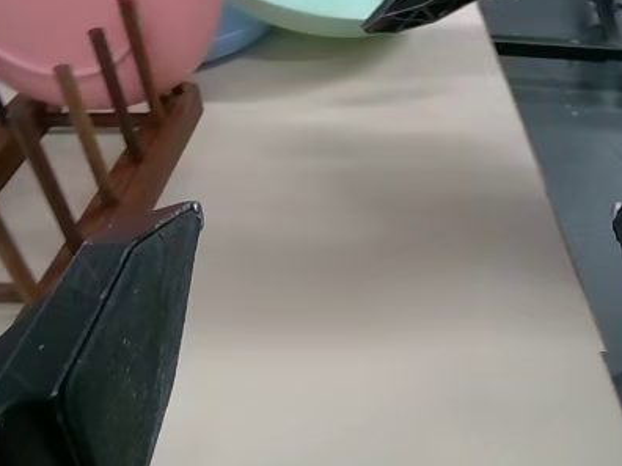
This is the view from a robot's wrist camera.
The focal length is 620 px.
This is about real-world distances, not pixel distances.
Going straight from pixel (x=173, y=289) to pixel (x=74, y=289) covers 20 mm.
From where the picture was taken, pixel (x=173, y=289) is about 90 mm away.
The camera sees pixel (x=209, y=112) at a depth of 423 mm.
